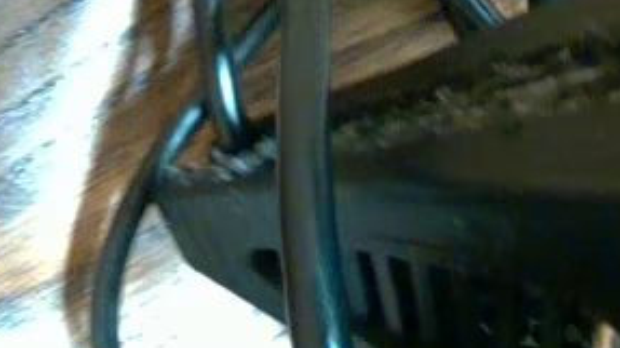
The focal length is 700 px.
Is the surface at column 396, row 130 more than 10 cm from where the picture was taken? No.
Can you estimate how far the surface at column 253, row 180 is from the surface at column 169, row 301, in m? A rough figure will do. 0.04 m.
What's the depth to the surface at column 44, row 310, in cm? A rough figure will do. 11 cm.
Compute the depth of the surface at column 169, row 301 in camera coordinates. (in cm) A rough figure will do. 12 cm.
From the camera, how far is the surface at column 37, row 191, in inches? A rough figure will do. 4 in.
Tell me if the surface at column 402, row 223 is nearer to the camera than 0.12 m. Yes.
